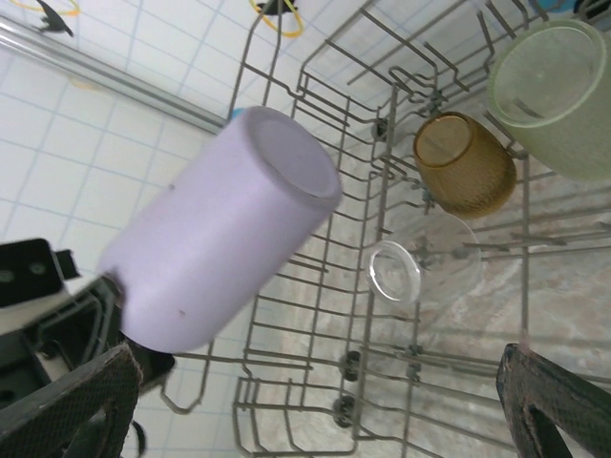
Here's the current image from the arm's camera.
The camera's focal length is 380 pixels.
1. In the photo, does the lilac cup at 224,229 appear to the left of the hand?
yes
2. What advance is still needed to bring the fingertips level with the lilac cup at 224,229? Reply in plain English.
Around 0.071 m forward.
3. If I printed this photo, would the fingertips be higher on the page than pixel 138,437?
Yes.
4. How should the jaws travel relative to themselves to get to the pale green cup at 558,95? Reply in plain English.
Travel 0.126 m to the right, 0.051 m up and 0.135 m forward.
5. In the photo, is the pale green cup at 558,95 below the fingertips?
No.
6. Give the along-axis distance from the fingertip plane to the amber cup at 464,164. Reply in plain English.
About 0.202 m.
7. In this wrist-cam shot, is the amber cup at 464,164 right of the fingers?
yes
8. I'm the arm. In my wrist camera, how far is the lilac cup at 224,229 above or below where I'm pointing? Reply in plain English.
0.004 m up relative to the gripper axis.
